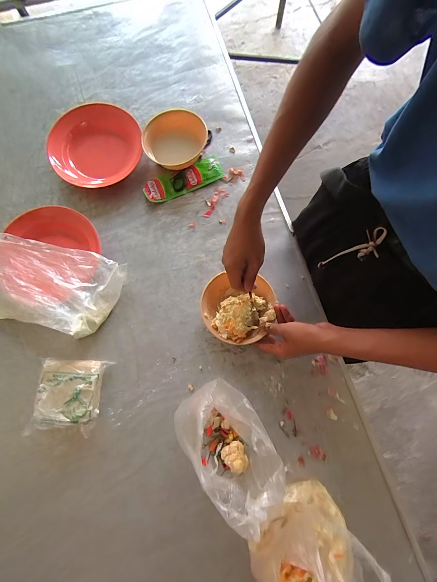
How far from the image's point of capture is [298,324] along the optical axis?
0.432 metres

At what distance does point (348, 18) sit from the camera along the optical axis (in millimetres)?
284

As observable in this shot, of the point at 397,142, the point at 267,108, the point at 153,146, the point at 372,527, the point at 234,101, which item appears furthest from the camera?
the point at 267,108

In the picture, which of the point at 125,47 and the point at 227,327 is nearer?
the point at 227,327

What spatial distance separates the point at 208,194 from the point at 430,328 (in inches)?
19.08

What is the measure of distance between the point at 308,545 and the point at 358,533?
0.590ft

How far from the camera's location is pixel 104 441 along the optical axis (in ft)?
1.576

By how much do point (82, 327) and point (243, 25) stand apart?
6.718 ft

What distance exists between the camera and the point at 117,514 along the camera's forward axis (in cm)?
45.6

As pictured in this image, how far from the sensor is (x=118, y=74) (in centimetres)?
63.4

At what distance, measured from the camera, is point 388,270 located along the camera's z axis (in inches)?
13.46

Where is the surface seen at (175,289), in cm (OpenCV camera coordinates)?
(-9.2, -0.3, 55.3)

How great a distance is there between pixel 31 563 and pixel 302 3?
2.820 metres

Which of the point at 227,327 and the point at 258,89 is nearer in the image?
the point at 227,327

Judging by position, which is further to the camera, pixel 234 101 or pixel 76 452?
pixel 234 101

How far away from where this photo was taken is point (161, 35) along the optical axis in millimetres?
666

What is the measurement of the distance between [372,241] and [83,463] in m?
0.615

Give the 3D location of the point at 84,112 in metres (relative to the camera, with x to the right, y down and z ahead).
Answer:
(-0.295, -0.394, 0.565)

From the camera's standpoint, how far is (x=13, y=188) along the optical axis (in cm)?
56.4

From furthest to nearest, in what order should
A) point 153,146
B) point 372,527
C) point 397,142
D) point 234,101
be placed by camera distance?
point 234,101 > point 153,146 > point 372,527 > point 397,142

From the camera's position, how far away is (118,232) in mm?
572

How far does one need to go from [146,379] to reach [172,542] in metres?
0.278

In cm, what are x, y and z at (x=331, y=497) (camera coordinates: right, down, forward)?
(19.2, 35.1, 43.6)
